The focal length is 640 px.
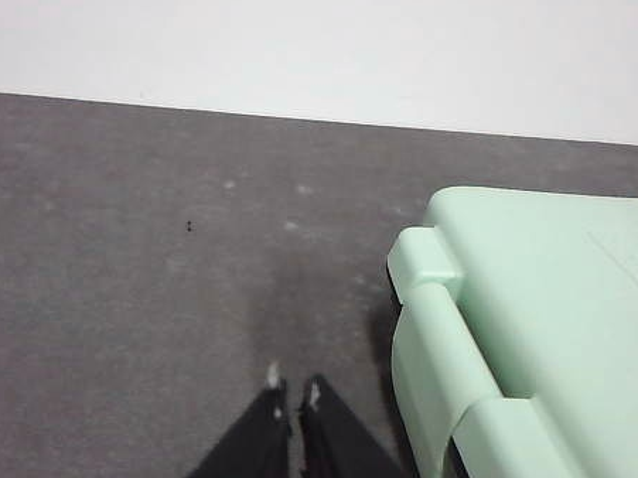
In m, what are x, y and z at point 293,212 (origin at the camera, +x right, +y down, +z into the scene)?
(-0.020, -0.021, 0.503)

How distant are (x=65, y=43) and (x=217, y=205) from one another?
291mm

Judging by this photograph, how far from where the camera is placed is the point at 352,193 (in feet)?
1.819

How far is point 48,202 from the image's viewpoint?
1.520 ft

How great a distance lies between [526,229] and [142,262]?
0.234m

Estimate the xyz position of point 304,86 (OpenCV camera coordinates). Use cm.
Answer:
(-1.6, -16.6, 70.2)

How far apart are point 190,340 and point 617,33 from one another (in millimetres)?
603

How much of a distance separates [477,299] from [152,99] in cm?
51.2

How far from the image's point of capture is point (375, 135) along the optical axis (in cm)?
70.0

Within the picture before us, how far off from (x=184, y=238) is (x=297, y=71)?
31.4cm

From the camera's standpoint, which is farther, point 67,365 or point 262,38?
point 262,38

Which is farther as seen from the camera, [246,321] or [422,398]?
[246,321]

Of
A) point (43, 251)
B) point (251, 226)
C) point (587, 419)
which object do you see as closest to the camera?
point (587, 419)

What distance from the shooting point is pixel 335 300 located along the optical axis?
1.318 feet

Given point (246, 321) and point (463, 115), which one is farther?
point (463, 115)

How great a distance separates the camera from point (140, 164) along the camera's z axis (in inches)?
21.57

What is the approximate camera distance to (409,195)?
564 mm

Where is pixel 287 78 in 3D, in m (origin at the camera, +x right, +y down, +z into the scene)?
(-0.034, -0.174, 0.695)

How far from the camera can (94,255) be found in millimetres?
410

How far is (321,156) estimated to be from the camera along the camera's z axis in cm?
62.1

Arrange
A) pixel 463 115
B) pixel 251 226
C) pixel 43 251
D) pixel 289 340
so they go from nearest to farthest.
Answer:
pixel 289 340 → pixel 43 251 → pixel 251 226 → pixel 463 115

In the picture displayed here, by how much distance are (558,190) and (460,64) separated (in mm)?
185

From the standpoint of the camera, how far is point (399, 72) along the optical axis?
70.6cm
